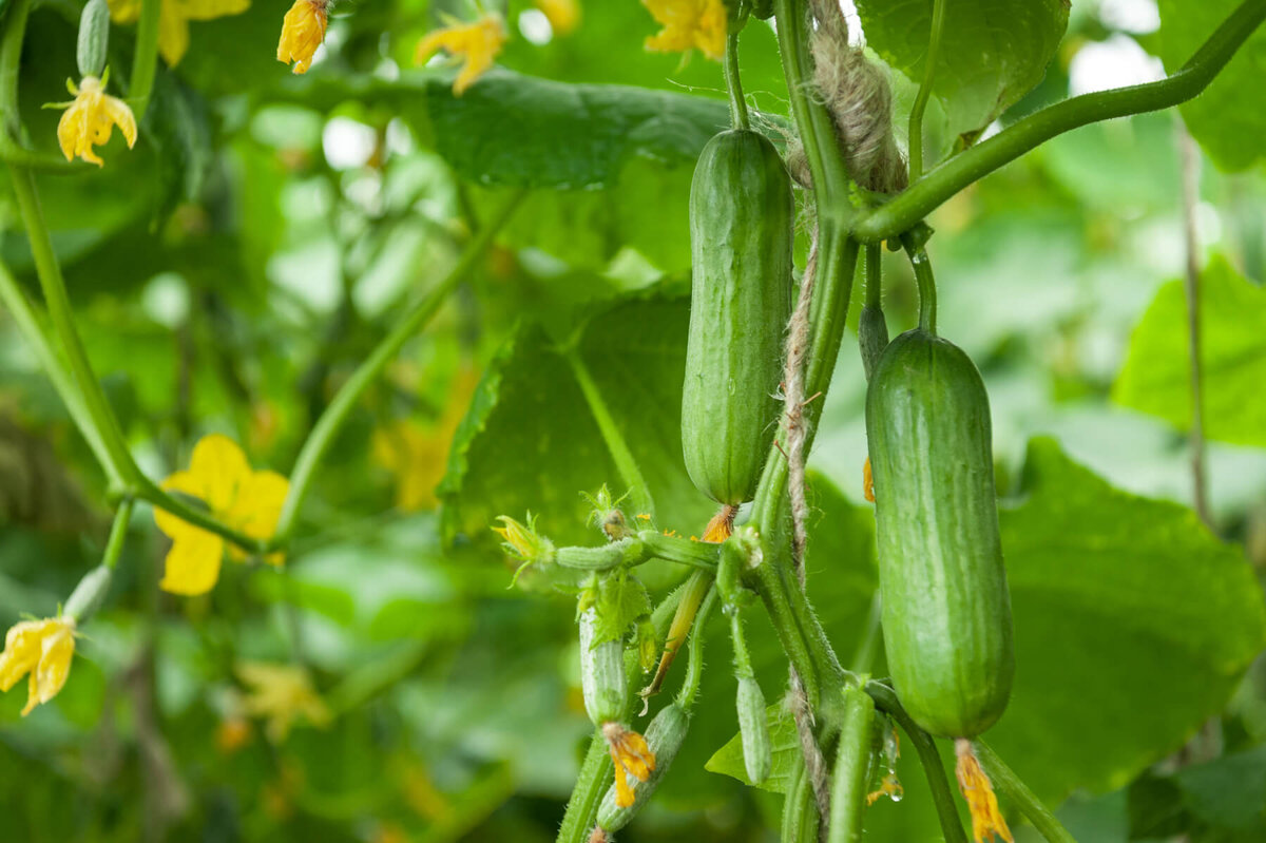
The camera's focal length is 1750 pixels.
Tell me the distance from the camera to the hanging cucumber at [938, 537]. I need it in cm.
Approximately 46.8 cm.

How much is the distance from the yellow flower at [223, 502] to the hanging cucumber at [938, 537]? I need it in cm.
About 31.4 cm apart.

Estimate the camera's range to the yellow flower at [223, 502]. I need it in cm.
It's 67.2 cm away.

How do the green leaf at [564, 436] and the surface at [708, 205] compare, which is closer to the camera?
The surface at [708, 205], by the look of it.

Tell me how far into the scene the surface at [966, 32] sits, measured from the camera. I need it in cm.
Roughly 53.2 cm.

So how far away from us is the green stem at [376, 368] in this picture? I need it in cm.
Estimated at 68.3 cm.

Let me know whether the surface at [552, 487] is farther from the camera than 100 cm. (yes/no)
No.

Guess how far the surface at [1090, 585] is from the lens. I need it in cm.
Looks like 73.1 cm.

